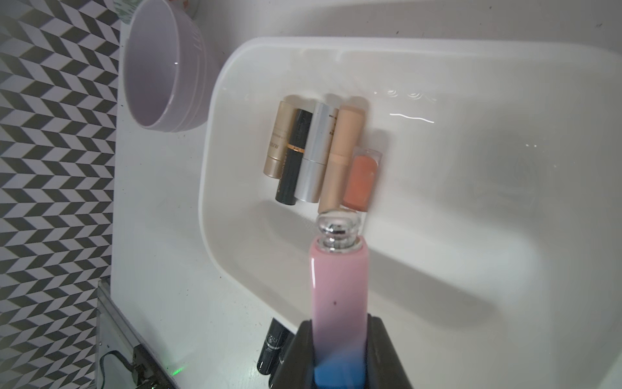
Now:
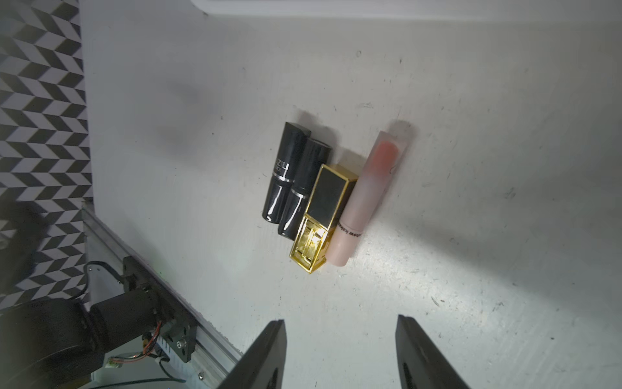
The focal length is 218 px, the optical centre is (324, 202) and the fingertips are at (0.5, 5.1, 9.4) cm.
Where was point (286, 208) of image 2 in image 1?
[274, 370]
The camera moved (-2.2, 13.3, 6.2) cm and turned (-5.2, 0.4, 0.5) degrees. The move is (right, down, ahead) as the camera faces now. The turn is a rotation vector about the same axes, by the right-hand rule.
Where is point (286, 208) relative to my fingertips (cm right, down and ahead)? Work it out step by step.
In image 1: (274, 370)
Lens distortion: small, but non-square pixels can throw off triangulation
Depth: about 16.9 cm
Right of the camera = (x - centre x) * depth / focal length = (286 - 324) * 16.9 / 218 = -2.9 cm
Down from the camera = (y - centre y) * depth / focal length = (208 - 202) * 16.9 / 218 = 0.5 cm
Offset = (right, down, depth) - fingertips = (-2.9, 0.5, 16.9) - (0.5, 5.1, 9.4) = (-3.4, -4.6, 7.5) cm
Between the fingers? no
